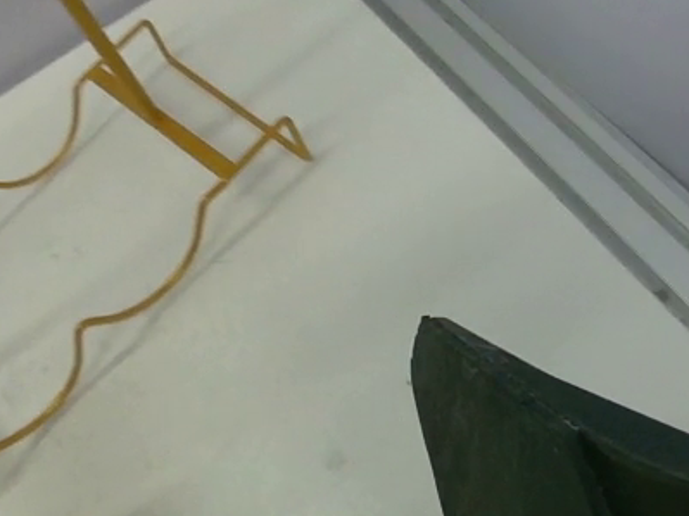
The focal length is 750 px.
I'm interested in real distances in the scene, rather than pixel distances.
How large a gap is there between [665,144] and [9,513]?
1.430 ft

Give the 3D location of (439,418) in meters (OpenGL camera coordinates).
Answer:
(0.016, -0.028, -0.138)

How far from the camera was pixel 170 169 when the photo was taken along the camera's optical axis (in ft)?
1.62

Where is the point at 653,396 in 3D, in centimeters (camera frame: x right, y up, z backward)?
(14.4, -6.5, -38.8)

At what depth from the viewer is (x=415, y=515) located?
37.9cm

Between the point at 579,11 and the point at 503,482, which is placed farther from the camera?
the point at 579,11

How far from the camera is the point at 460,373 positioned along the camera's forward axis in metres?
0.13

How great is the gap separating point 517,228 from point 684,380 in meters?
0.11

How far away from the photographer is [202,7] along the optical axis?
0.55 m

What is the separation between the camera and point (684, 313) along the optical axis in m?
0.41

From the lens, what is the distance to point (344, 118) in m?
0.49

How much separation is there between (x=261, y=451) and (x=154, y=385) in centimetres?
7.6

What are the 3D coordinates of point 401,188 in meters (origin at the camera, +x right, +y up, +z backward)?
(0.032, 0.042, -0.460)

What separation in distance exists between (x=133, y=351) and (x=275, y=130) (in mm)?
165

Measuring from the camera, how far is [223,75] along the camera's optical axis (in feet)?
1.71

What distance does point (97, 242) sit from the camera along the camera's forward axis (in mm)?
479

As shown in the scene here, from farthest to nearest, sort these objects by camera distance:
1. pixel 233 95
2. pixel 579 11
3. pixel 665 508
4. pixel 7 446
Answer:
pixel 233 95
pixel 579 11
pixel 7 446
pixel 665 508

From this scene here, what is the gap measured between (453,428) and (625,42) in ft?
1.23

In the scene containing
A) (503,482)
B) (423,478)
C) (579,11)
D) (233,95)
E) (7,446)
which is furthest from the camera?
(233,95)

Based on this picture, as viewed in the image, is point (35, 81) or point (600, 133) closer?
point (600, 133)

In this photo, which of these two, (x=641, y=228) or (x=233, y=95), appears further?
(x=233, y=95)

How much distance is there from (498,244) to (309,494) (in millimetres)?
170

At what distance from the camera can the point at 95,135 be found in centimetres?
51.8
